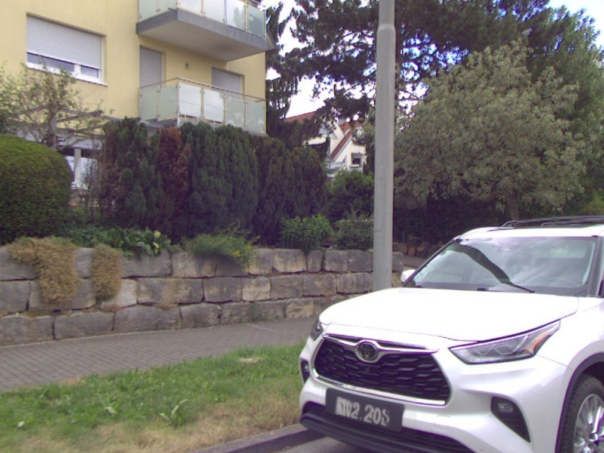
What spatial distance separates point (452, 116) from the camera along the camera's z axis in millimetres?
11137

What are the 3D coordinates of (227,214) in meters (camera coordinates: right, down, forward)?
(-1.31, -0.20, 10.21)

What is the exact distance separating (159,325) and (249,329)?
4.57 feet

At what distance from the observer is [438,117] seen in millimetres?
11726

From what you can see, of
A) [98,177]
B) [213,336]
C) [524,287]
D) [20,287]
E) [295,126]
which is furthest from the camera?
[295,126]

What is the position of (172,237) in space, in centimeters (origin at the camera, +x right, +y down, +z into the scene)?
(-221, 17, 988)

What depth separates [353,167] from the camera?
54186mm

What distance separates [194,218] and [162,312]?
5.53ft

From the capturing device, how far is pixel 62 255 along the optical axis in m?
7.98

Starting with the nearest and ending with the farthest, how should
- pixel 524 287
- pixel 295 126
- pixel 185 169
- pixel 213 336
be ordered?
pixel 524 287 < pixel 213 336 < pixel 185 169 < pixel 295 126

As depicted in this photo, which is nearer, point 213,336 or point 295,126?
point 213,336

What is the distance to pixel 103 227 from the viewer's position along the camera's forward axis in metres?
8.93

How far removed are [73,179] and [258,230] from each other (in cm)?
354

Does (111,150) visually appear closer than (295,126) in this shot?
Yes

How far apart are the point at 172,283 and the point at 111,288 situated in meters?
1.08

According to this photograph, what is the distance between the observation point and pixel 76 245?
829 cm

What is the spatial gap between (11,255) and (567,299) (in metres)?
6.66

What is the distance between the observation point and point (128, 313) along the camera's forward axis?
8550 mm

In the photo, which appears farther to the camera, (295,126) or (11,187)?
(295,126)

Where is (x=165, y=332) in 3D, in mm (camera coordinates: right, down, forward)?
(-2052, 1511, 8681)

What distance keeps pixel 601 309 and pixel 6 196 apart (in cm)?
698

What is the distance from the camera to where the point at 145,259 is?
8930 millimetres

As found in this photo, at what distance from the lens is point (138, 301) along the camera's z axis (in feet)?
28.9
